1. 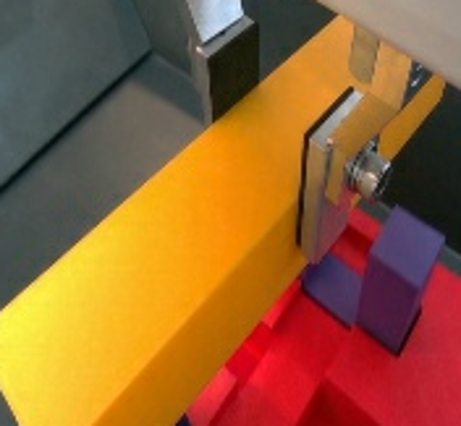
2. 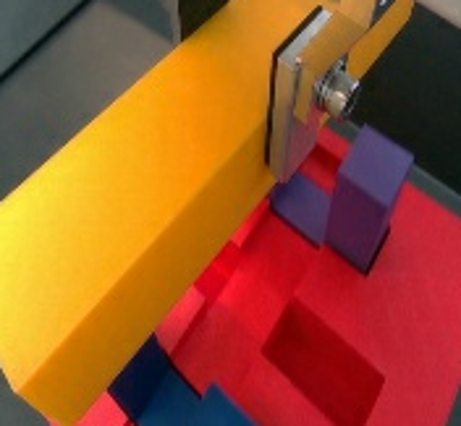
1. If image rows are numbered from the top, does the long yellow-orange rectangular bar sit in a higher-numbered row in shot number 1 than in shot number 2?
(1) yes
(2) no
1
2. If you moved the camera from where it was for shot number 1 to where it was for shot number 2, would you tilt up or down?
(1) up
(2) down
2
